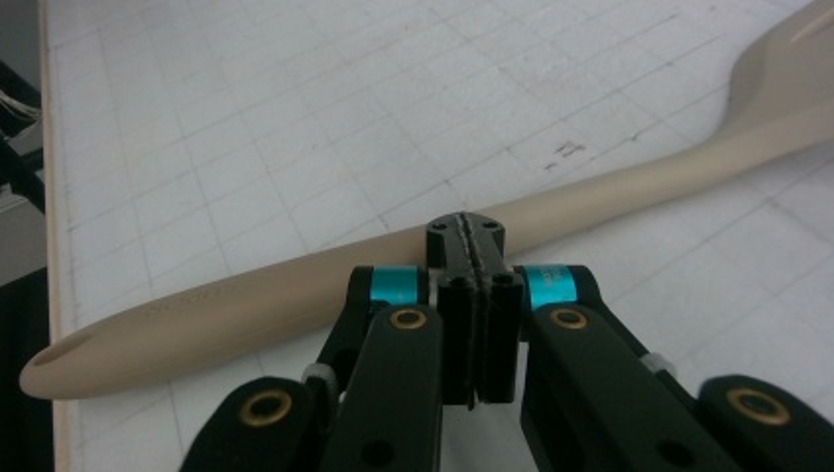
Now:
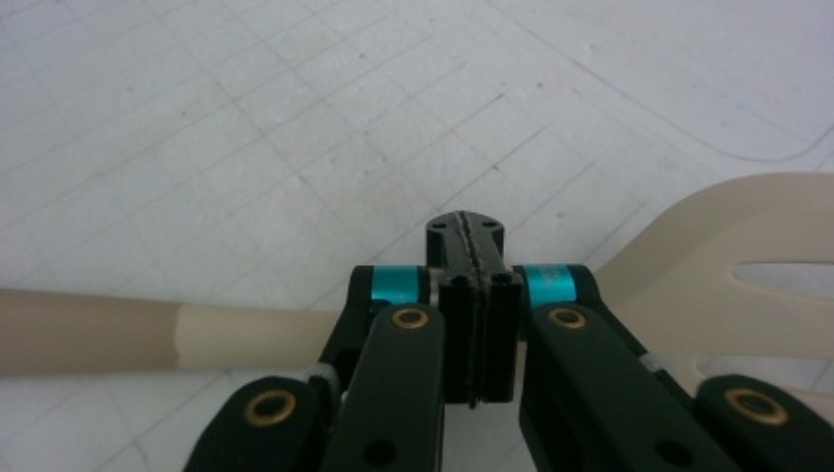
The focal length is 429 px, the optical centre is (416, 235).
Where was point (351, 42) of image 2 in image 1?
out of view
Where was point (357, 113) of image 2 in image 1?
[545, 28]
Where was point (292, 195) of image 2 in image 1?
[493, 78]
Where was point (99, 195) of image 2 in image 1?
[346, 75]
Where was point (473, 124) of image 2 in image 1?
[648, 36]
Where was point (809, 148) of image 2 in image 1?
out of view
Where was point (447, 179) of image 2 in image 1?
[626, 71]
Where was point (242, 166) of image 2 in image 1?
[453, 60]
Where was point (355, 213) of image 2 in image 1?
[545, 90]
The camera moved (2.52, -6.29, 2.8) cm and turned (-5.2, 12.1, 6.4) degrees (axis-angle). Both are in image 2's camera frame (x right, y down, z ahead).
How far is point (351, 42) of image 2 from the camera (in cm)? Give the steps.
Same point in image 1: out of view, so can't triangulate
Estimated depth ≈ 16.0 cm
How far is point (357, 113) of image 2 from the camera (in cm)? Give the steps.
Same point in image 1: (545, 28)
Lens distortion: small
Corrected for the turn = (545, 28) rotated by (5.2, -12.1, -6.4) degrees = (429, -22)
Shift in y = -22 − 113 = -135 px
Pixels from centre = -22 − 235 = -257 px
Depth = (focal length × move down − pixels from centre × move ahead) / shift = (429 × (-6.29) − (-257) × 2.8) / (-135) = (-2698.41 − (-719.6)) / (-135) = -1978.81 / (-135) = 14.7 cm
